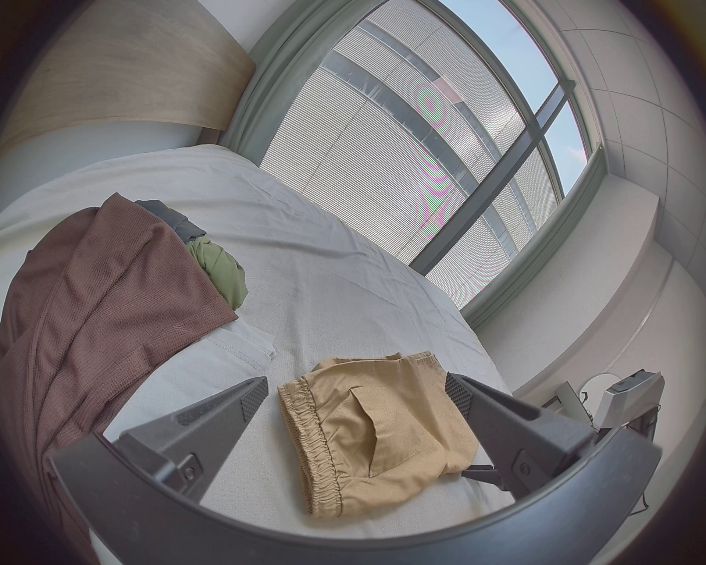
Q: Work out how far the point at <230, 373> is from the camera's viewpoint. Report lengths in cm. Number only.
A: 16.5
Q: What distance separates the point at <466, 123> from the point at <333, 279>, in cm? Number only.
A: 141.6
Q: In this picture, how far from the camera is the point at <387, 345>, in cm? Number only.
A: 43.4
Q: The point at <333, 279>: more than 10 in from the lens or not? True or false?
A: true
